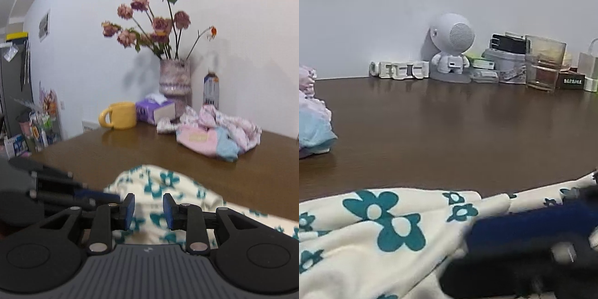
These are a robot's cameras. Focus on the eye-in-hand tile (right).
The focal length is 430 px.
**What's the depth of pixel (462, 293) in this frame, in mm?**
Approximately 141 mm.

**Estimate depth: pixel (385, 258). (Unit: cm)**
Approximately 16.8 cm.

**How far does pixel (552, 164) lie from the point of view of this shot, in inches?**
Approximately 17.7 in.

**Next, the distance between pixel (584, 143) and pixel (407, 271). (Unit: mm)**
Approximately 439 mm.

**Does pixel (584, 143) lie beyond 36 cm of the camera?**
Yes.

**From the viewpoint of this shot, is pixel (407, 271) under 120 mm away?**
No.

